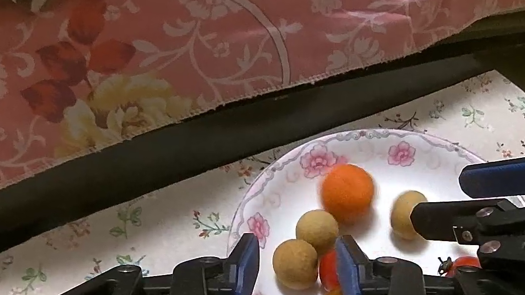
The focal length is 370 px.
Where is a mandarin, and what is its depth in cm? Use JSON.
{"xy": [348, 193], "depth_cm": 22.0}
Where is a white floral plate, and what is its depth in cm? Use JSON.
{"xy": [431, 145], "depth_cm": 25.0}
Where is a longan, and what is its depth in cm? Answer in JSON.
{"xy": [295, 264], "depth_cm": 19.1}
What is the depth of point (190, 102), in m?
0.237
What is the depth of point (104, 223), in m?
0.241
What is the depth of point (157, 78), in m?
0.221
